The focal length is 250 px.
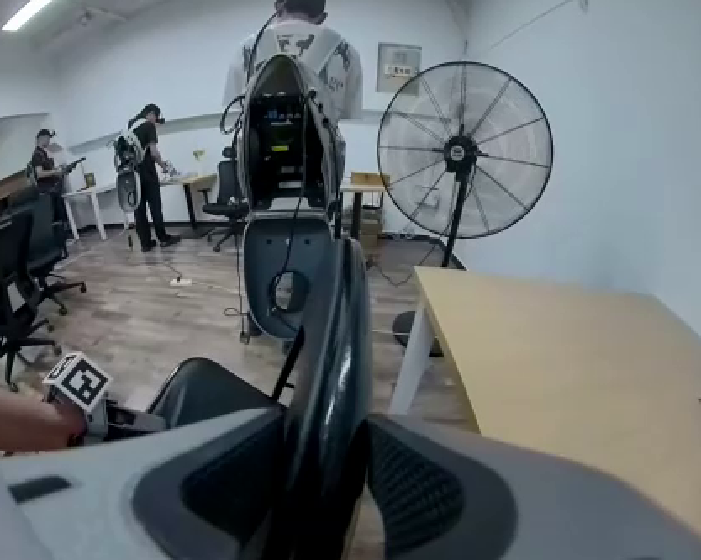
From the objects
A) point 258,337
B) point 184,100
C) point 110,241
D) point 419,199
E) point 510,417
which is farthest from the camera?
point 110,241

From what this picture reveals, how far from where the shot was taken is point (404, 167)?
1.182 m

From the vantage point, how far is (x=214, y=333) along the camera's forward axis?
4.575ft

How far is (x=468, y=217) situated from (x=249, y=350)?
133.4 cm

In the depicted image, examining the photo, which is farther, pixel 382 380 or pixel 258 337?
pixel 258 337

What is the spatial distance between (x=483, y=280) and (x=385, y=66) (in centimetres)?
296.5

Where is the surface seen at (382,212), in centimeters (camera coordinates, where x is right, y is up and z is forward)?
(40.0, 83.5, 310.6)

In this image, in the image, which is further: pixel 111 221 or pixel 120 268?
pixel 111 221

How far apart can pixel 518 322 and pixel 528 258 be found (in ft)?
4.501

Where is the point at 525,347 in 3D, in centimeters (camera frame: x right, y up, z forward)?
(29.8, -11.0, 38.1)

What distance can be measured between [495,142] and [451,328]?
965mm

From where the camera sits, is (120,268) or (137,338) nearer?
(137,338)

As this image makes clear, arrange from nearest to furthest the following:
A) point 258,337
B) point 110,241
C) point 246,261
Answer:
point 246,261 < point 258,337 < point 110,241

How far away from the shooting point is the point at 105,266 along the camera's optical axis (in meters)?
1.996

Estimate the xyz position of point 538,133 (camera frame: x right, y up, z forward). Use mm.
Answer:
(756, 582, 826)

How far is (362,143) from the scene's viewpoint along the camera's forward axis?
9.237 ft

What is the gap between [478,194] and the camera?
1086mm

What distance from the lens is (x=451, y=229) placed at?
1.220 m

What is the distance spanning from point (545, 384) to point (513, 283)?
33.9cm

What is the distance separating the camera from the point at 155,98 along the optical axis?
2.282 metres

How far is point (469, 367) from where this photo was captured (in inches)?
13.21

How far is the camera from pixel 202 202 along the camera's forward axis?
3.005 meters

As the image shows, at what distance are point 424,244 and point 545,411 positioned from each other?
301.1 cm
